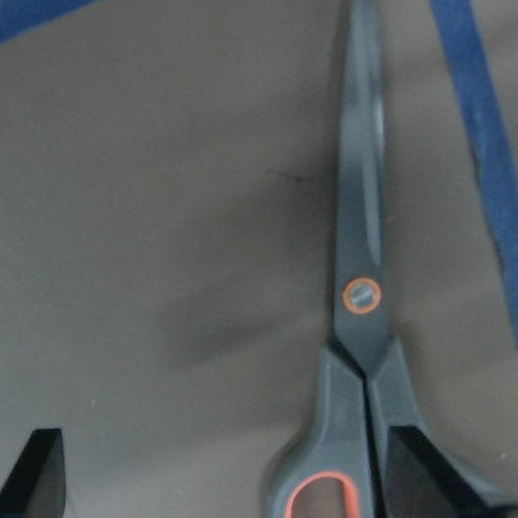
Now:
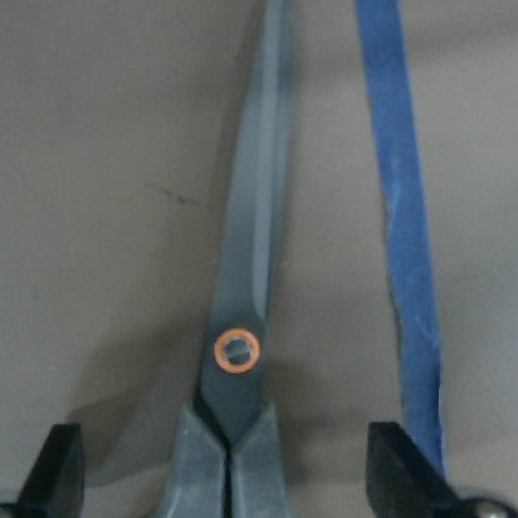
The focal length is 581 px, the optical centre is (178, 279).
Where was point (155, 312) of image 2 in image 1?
[289, 275]
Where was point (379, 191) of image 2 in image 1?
[467, 144]
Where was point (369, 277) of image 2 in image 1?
[468, 218]
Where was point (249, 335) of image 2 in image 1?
[370, 281]
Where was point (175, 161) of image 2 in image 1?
[289, 149]
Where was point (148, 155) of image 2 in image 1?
[267, 148]
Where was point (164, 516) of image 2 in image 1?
[320, 436]
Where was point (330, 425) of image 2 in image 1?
[449, 348]
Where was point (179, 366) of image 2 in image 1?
[314, 316]
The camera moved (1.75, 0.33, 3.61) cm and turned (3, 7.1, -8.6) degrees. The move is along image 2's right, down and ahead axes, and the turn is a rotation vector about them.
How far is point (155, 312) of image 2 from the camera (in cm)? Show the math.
Same point in image 1: (289, 275)
Lens distortion: small
Without the rotation = (289, 275) rotated by (-3, -7.1, 8.6) degrees = (213, 316)
Disparity in x = 213 - 155 = 58 px
Pixels from centre = 213 - 178 = 35 px
Depth = (focal length × move right - pixels from centre × move ahead) / disparity = (581 × 1.75 - 35 × 3.61) / 58 = (1016.75 - 126.35) / 58 = 890.4 / 58 = 15.4 cm
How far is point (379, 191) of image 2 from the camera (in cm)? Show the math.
Same point in image 1: (467, 144)
Lens distortion: small
Without the rotation = (467, 144) rotated by (-3, -7.1, 8.6) degrees = (394, 218)
Disparity in y = 218 - 191 = 27 px
Pixels from centre = 218 - 279 = -61 px
Depth = (focal length × move down - pixels from centre × move ahead) / disparity = (581 × 0.33 - (-61) × 3.61) / 27 = (191.73 - (-220.21)) / 27 = 411.94 / 27 = 15.3 cm
